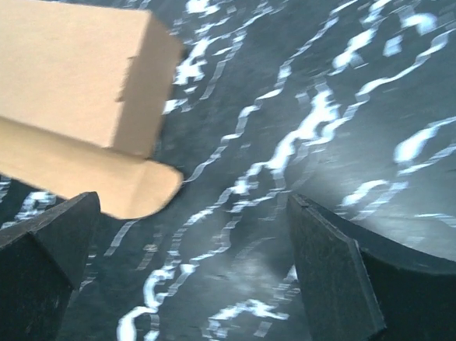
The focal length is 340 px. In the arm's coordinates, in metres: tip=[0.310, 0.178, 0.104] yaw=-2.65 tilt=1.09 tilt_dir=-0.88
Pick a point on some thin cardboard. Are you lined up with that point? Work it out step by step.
Thin cardboard: pixel (54, 85)
Going straight down, the gripper lands at: (241, 207)
Offset right in the picture ≈ -0.114 m
Offset up in the picture ≈ 0.085 m
Picture right, in the arm's axes = (cos(yaw), sin(yaw)) = (cos(-2.65), sin(-2.65)) = (-0.882, -0.472)
Picture up, in the arm's axes = (-sin(yaw), cos(yaw)) = (0.472, -0.882)
Move = offset right × picture right + offset up × picture up = -0.114 × (-0.882, -0.472) + 0.085 × (0.472, -0.882) = (0.141, -0.021) m
New position = tip + move = (0.310, 0.178) + (0.141, -0.021) = (0.451, 0.157) m
Length of the move = √(0.141² + (-0.021)²) = 0.143 m
Lined up (within 0.02 m)? 0.143 ≥ 0.02, so no
